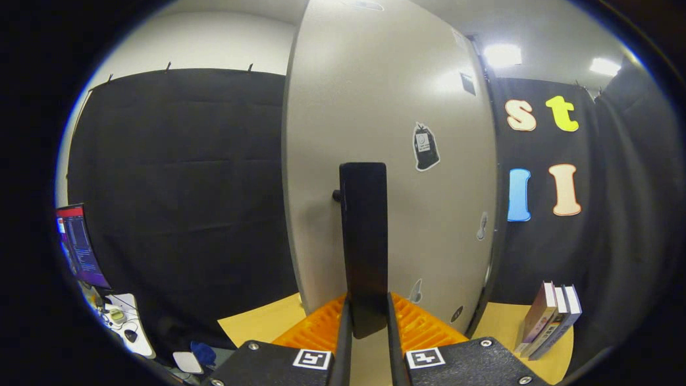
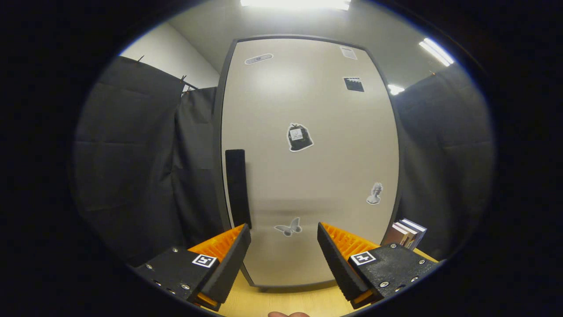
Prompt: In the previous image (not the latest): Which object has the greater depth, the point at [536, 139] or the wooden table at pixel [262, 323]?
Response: point at [536, 139]

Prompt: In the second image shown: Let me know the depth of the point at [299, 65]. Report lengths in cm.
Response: 23.0

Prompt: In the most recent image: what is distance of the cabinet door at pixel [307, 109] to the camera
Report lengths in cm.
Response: 23.7

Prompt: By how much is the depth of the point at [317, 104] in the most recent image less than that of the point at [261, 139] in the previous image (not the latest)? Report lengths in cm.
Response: 88.3

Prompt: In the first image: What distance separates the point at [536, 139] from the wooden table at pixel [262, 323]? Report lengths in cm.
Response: 154.8

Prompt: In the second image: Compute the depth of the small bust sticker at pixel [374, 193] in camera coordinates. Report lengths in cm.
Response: 24.7

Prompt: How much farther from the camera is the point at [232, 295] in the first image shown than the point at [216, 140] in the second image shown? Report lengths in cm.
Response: 71.3

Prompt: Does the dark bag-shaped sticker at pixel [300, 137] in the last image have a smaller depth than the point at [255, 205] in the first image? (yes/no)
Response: Yes.

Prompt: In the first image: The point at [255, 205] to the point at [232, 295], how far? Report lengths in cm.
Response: 58.7

